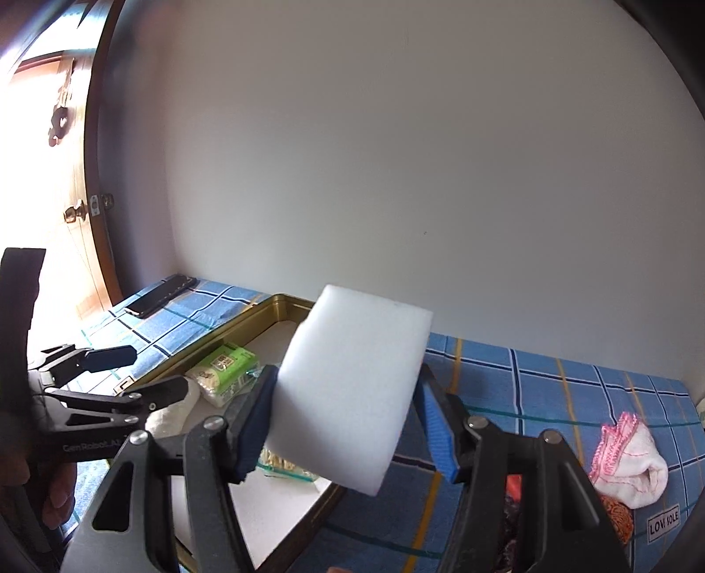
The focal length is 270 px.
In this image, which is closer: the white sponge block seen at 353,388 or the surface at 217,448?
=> The nearer one is the surface at 217,448.
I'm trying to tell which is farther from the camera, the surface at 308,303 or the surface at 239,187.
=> The surface at 239,187 is more distant.
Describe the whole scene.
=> A gripper holds a white block over a surface covered with a blue checked cloth, against a plain pale wall. A gold-rimmed tray with a green-and-clear packet and other items sits on the cloth, with a dark phone beyond it and a pink-edged white cloth at the right. Another black gripper and part of a hand are visible at the left, near a wooden door.
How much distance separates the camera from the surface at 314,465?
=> Around 8.8 cm.
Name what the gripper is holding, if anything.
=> The gripper is holding a white, sponge-like block between its blue-padded jaws.
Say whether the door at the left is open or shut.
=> The door is open, with bright light coming in.
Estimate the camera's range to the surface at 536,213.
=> Close to 24.3 cm.
